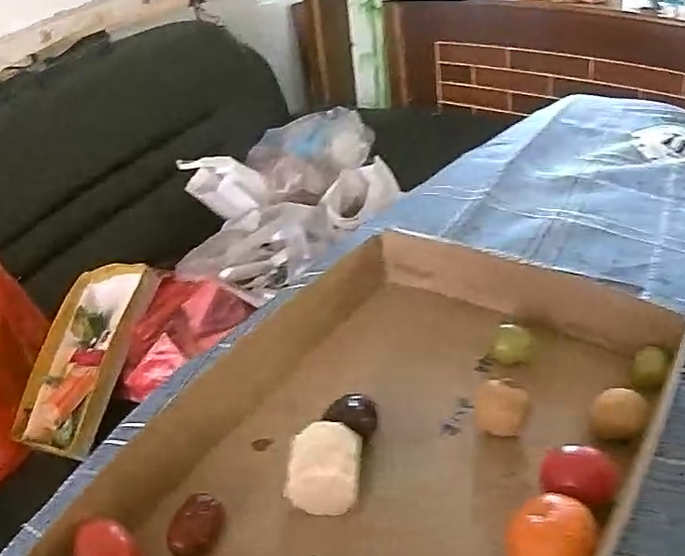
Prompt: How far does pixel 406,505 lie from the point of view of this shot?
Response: About 255mm.

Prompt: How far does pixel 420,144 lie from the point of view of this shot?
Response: About 1256mm.

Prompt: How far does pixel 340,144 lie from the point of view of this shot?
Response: About 1148mm.

